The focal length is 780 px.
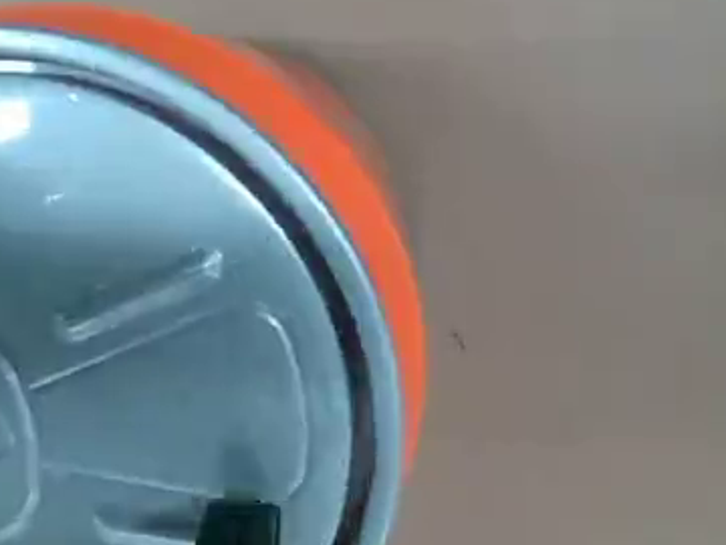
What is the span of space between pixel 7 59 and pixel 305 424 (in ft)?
0.295

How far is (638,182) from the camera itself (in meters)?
0.349

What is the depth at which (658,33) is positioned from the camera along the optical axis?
336 mm

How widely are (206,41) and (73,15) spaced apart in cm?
2.8

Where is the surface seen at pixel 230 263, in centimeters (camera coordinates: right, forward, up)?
(-2.5, 14.8, 0.2)

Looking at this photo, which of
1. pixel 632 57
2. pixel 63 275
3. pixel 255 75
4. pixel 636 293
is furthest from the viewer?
pixel 636 293

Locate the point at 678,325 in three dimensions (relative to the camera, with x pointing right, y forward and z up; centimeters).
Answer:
(14.1, 36.4, -2.4)

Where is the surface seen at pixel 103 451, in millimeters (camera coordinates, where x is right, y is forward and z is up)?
(-53, 156, -37)

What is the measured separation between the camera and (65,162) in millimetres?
143

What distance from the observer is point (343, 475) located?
0.158 meters

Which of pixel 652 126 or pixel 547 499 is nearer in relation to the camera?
pixel 652 126

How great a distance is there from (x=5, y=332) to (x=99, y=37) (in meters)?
0.061

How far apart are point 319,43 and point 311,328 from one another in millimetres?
215

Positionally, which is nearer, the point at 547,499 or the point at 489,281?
the point at 489,281

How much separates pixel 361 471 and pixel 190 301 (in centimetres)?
4.8

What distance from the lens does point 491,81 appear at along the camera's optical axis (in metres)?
0.339

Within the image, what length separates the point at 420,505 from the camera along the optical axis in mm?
384

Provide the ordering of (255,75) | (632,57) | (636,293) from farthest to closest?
(636,293)
(632,57)
(255,75)

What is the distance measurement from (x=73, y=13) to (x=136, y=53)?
2.9cm

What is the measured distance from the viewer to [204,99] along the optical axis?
0.140 meters

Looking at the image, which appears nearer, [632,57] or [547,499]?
[632,57]

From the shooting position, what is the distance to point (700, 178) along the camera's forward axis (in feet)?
1.145

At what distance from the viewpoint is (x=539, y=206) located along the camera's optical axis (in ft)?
1.153
